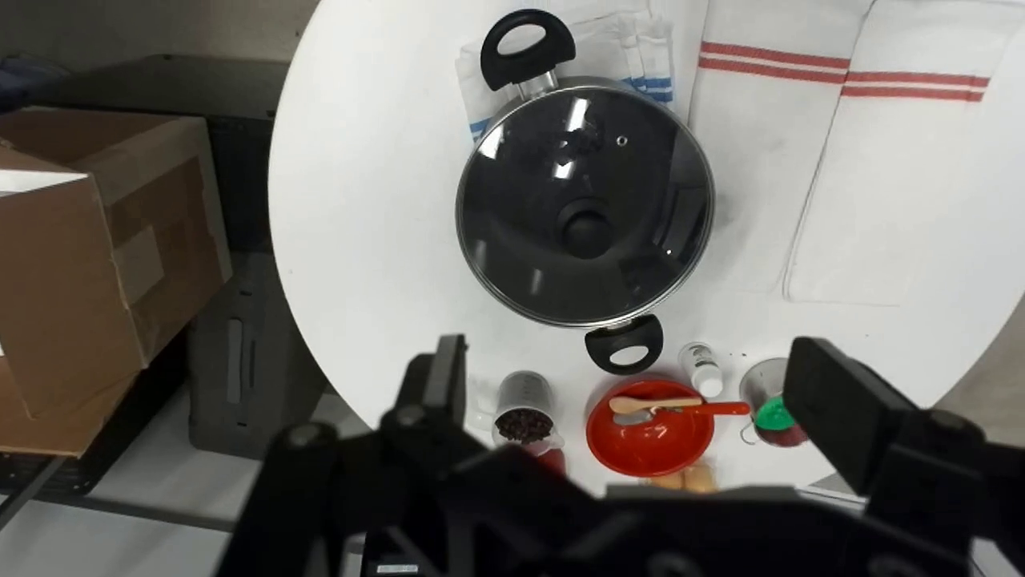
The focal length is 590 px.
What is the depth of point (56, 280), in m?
0.66
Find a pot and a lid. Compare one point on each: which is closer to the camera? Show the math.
Pot: at (554, 50), depth: about 50.9 cm
Lid: at (536, 264), depth: about 60.3 cm
Comparison: 50.9 < 60.3
Closer: pot
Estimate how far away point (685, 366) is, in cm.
76.9
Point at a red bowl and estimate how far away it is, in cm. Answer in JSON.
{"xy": [641, 449], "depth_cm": 83.0}
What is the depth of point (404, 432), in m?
0.11
